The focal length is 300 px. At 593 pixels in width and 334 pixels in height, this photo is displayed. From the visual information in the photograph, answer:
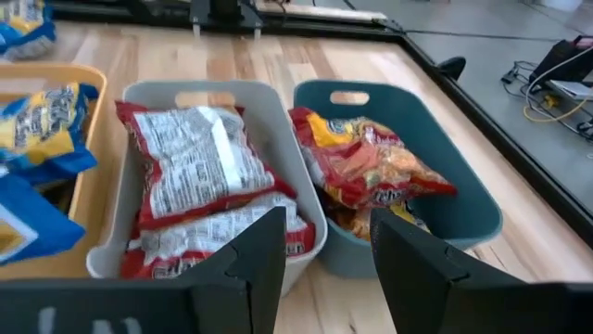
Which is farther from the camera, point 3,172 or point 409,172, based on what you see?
point 409,172

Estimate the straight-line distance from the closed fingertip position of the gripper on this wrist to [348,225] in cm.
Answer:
14.0

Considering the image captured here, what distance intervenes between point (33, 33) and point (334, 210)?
0.464 m

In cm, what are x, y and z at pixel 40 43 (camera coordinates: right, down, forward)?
(-35.9, -17.5, 41.4)

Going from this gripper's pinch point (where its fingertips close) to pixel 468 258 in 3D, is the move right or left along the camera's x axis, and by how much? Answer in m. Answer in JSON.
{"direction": "right", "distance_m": 0.028}

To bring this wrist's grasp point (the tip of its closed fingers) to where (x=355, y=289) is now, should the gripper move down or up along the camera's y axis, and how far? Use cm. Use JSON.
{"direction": "down", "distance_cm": 8.5}

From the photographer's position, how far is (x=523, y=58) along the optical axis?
150.78 inches

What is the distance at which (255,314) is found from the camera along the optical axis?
0.214 ft

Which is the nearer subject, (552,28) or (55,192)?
(55,192)

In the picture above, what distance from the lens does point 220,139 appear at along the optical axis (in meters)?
0.231

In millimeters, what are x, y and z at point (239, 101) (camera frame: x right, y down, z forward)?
(-66, -73, 323)

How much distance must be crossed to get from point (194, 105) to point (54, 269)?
18.3 cm

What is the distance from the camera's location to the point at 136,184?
256mm

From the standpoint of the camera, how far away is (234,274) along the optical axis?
0.203ft

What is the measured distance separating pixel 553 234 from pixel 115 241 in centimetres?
44.6

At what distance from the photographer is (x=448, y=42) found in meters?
3.797

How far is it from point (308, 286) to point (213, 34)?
1.645 ft

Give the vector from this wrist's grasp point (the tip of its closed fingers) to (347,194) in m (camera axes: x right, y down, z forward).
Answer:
(0.022, -0.002, 0.104)

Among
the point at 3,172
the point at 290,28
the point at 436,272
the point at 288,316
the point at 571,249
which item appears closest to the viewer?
the point at 436,272

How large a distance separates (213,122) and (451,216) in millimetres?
233

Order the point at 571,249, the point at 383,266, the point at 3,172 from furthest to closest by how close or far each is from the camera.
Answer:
1. the point at 571,249
2. the point at 3,172
3. the point at 383,266

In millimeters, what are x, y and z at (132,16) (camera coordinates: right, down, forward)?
(-306, -278, 543)

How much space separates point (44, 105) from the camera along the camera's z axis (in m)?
0.232

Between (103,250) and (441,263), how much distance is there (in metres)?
0.195

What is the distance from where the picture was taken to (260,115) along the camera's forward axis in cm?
33.3

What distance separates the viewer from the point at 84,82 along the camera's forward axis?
0.287 meters

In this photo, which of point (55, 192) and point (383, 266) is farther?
point (55, 192)
